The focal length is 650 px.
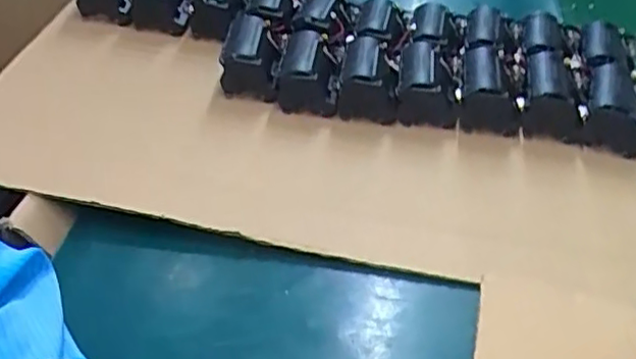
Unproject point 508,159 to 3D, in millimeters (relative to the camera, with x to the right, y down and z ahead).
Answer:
(141, -15, 482)

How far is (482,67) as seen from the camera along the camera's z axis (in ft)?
1.620

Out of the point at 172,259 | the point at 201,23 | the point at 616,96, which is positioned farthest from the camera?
the point at 201,23

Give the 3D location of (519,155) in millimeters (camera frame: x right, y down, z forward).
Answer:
(151, -18, 486)

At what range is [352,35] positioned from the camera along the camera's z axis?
53.0 centimetres

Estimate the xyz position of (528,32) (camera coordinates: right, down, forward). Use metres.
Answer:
(0.174, -0.122, 0.537)

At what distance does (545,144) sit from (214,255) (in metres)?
0.262

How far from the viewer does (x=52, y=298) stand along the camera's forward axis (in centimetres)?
35.8

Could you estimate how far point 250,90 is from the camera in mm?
511

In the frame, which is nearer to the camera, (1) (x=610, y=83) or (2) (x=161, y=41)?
(1) (x=610, y=83)

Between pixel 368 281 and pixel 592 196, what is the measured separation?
174 millimetres

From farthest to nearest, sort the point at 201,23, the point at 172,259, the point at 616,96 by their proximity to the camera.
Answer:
the point at 201,23 → the point at 616,96 → the point at 172,259

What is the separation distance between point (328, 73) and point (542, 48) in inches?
6.89

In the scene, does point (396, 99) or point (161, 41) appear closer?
point (396, 99)

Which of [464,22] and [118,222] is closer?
[118,222]

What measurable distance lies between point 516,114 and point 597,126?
58mm

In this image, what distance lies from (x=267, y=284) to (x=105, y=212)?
12.7cm

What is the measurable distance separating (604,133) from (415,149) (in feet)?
0.452

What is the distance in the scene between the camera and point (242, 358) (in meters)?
0.372

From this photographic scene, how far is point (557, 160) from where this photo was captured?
48.5cm

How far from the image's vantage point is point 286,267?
0.418 m

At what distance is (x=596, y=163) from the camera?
0.480 m

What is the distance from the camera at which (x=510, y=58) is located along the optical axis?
0.522m
